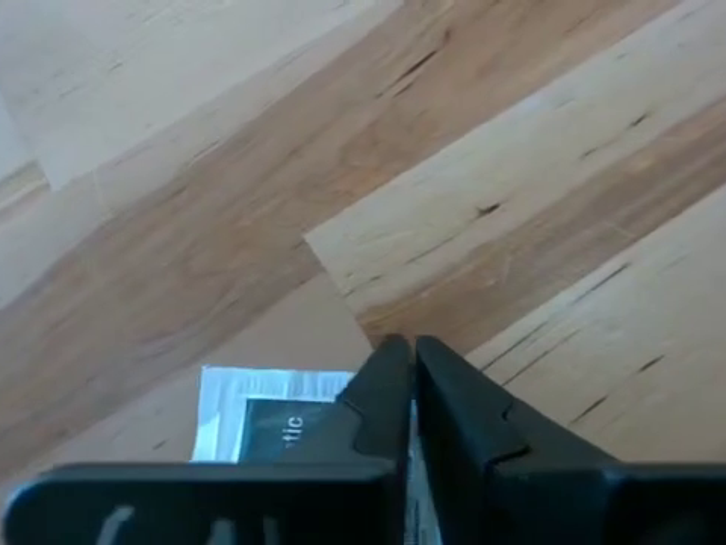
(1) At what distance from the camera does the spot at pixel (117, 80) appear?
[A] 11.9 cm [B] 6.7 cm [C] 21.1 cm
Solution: [A]
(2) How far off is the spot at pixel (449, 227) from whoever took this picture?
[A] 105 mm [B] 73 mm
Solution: [A]
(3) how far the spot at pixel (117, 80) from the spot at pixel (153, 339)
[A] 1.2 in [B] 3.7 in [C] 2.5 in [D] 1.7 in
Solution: [C]
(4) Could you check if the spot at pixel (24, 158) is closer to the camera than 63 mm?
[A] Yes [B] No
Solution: [B]
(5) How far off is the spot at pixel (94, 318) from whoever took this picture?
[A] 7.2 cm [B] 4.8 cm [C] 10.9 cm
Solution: [C]
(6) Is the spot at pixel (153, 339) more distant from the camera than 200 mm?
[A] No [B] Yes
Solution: [A]
